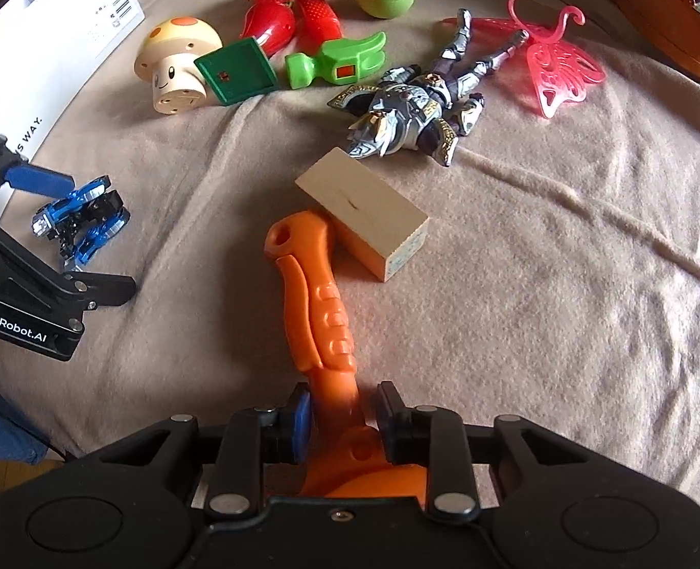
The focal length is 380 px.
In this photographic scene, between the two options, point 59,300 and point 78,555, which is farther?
point 59,300

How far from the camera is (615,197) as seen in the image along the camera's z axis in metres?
0.19

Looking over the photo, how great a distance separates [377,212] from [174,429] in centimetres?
12.1

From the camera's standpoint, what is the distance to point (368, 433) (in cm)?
12.0

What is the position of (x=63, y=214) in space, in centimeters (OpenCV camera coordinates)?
(-16.8, -4.4, 17.6)

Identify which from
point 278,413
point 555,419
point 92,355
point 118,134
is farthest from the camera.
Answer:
point 118,134

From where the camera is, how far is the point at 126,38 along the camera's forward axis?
11.82 inches

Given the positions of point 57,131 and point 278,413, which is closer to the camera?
point 278,413

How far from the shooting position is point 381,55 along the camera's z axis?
23.1 centimetres

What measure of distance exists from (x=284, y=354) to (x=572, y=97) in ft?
0.85

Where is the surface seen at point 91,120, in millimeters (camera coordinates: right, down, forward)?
(-222, -145, 252)

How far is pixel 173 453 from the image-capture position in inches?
2.67

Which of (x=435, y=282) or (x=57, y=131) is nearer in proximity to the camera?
(x=435, y=282)

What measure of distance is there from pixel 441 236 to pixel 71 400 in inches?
8.94

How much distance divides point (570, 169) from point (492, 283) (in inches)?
3.94

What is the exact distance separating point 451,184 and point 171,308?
16.5 cm

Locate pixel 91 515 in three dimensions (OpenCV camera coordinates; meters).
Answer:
(-0.042, 0.037, 0.043)

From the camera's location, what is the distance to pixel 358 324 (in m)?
0.18

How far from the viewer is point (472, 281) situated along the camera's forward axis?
18.2cm

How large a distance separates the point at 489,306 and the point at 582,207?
3.53 inches

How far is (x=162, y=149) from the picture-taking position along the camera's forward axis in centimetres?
22.8

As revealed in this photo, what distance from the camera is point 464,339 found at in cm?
17.3

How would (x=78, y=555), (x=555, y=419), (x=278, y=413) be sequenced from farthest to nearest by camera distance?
1. (x=555, y=419)
2. (x=278, y=413)
3. (x=78, y=555)
